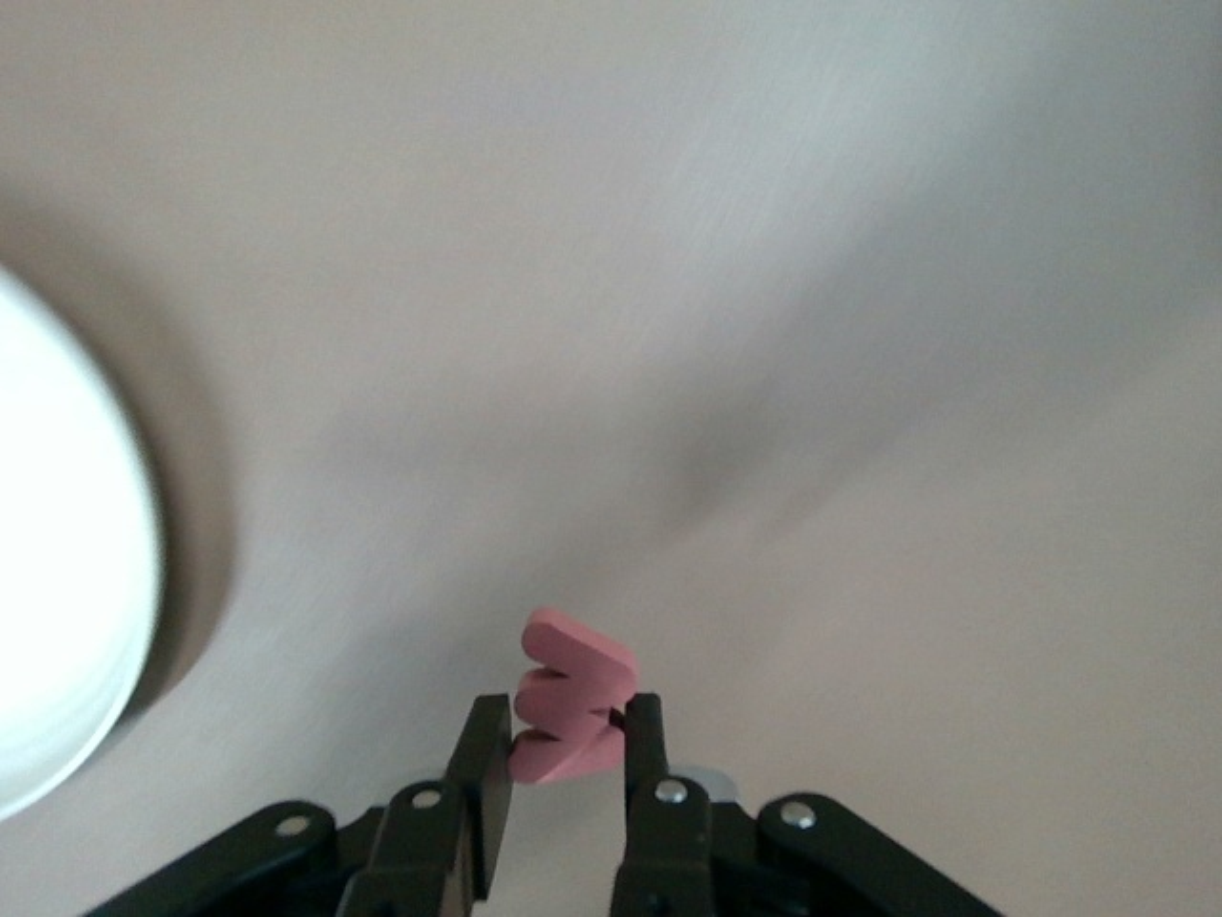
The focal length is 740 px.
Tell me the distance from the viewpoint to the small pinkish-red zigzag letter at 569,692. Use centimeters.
15.1 cm
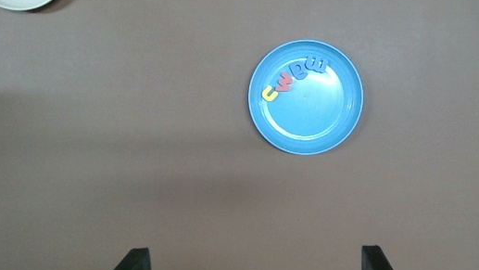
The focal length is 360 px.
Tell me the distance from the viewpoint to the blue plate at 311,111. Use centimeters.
63.6 cm
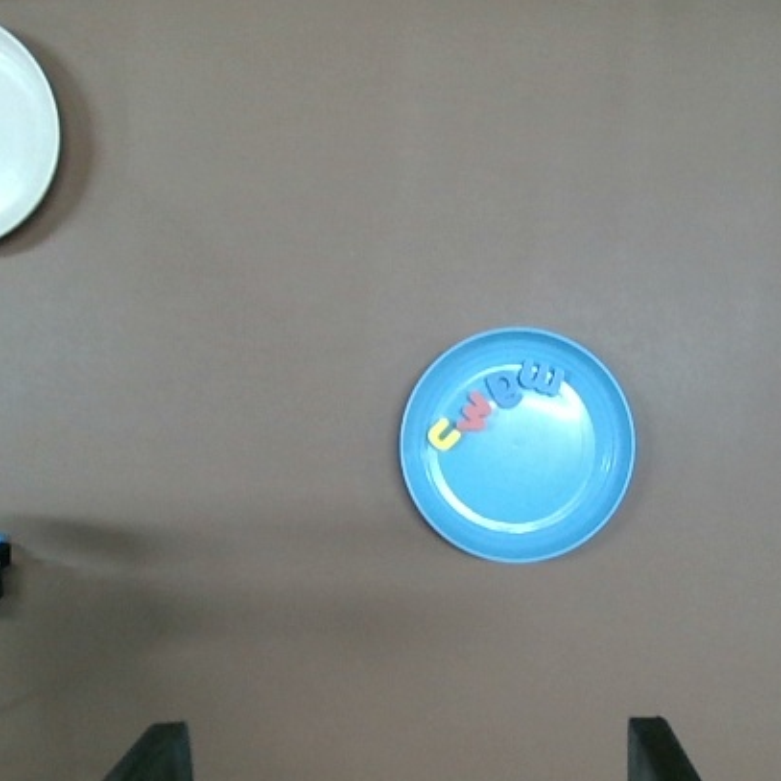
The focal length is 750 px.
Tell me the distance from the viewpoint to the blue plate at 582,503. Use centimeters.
63.7 cm
